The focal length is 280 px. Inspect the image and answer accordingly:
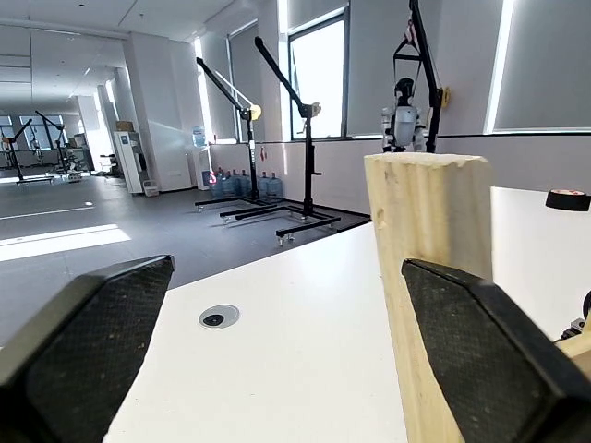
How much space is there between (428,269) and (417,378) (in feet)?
0.219

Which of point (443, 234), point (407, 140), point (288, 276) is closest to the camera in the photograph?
point (443, 234)

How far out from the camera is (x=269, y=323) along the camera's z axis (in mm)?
384

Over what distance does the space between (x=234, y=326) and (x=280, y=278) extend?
142mm

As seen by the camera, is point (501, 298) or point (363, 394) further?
point (363, 394)

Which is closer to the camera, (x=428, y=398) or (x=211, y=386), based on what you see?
(x=428, y=398)

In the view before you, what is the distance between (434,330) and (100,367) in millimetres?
82

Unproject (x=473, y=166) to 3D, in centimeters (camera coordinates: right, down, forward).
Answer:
(5.5, -2.3, 8.8)

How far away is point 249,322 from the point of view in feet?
1.272

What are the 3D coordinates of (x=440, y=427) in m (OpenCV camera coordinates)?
(0.062, 0.080, 0.120)

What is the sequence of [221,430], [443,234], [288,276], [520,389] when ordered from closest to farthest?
1. [520,389]
2. [443,234]
3. [221,430]
4. [288,276]

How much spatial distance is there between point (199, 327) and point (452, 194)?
1.210 ft

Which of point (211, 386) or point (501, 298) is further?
point (211, 386)

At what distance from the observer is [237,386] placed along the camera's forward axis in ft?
0.952

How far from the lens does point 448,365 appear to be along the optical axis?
7.2 cm

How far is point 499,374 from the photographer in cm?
5.8

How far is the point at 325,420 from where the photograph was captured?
0.824ft

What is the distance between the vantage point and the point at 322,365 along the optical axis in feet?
1.025

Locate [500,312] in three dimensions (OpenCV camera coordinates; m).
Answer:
(0.043, 0.015, 0.060)

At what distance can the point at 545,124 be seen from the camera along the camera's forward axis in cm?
206.2

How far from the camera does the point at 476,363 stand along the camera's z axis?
63 mm

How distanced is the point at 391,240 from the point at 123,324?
9.7 cm

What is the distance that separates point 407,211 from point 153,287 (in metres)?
0.089
